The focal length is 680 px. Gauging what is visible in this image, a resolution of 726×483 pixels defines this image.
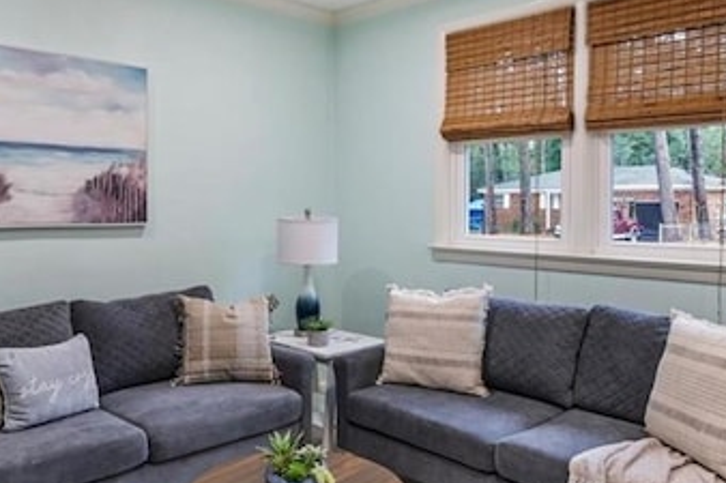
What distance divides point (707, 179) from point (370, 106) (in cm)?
202

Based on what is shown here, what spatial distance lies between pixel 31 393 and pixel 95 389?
0.33 metres

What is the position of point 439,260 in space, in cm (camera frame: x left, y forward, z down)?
(-43, 407, 11)

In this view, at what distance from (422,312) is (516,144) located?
113 centimetres

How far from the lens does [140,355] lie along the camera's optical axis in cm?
317

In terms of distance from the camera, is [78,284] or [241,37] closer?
[78,284]

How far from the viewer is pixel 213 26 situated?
390 cm

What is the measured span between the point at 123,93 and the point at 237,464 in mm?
2100

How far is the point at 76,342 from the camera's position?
2.86 metres

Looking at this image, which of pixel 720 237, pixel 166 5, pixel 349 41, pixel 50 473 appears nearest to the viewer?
pixel 50 473

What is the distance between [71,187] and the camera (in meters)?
3.29

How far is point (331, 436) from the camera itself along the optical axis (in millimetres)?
3342

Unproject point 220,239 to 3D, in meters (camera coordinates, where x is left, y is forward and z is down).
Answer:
(0.86, 4.01, -0.02)

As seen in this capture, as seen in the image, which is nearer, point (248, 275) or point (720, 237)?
point (720, 237)

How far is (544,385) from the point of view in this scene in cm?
311

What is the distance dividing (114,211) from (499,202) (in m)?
2.11

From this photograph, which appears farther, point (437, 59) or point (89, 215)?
point (437, 59)

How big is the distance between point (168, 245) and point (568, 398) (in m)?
2.19

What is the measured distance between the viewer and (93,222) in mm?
3390

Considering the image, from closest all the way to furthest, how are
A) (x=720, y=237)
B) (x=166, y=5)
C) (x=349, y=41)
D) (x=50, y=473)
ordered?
1. (x=50, y=473)
2. (x=720, y=237)
3. (x=166, y=5)
4. (x=349, y=41)

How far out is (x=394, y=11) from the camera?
4.21 meters

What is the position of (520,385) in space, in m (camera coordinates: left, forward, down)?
(-0.70, 3.18, 0.65)

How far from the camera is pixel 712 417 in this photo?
2.38m
